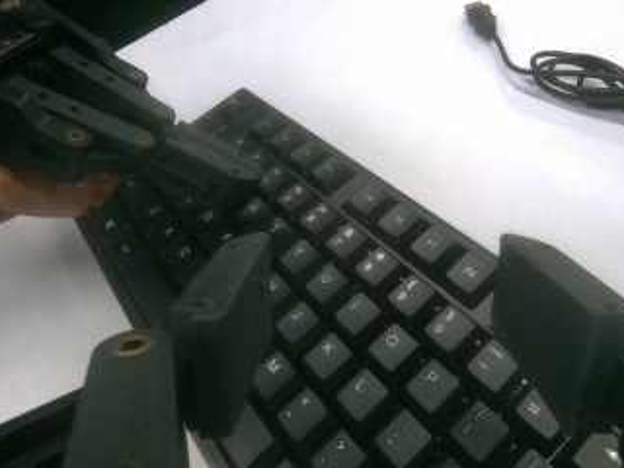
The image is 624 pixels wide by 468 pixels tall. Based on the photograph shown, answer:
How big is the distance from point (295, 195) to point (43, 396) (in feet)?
0.477

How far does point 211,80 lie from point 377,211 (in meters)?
0.206

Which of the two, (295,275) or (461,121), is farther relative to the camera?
(461,121)

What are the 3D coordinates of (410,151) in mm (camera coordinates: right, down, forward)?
(55, -46, 233)

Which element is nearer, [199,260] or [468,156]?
[199,260]

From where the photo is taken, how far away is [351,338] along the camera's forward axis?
15.5 centimetres

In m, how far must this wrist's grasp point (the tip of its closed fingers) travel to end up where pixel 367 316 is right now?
0.052

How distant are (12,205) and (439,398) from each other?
0.166 m

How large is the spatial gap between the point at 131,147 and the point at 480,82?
20.2 cm

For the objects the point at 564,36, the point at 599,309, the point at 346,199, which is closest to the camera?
the point at 599,309

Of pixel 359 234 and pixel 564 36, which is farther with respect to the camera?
pixel 564 36

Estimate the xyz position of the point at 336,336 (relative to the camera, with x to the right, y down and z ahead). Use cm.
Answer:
(0.9, 3.9, 16.1)

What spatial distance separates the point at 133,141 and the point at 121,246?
74 millimetres

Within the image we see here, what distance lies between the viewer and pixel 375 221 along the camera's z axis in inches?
7.29

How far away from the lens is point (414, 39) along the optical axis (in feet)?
0.974

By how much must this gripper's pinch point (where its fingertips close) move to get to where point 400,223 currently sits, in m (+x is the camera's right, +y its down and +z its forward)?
(0.020, -0.011, 0.066)

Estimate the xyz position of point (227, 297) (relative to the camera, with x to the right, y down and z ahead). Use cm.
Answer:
(-1.4, 1.1, 7.2)

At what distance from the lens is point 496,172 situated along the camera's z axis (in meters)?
0.209

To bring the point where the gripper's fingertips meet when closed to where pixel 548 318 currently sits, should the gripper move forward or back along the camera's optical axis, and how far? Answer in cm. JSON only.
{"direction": "back", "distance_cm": 3.4}

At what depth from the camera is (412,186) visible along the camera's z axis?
0.716ft

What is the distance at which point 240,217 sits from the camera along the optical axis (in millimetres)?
206

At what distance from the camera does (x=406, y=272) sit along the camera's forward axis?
165 millimetres

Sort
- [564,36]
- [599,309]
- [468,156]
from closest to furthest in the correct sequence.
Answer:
[599,309]
[468,156]
[564,36]

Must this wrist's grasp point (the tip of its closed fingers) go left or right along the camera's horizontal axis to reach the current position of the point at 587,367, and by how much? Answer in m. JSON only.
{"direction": "right", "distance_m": 0.028}

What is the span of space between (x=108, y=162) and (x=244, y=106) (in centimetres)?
12.0

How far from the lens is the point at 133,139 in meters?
0.164

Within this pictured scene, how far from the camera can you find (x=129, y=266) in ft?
0.687
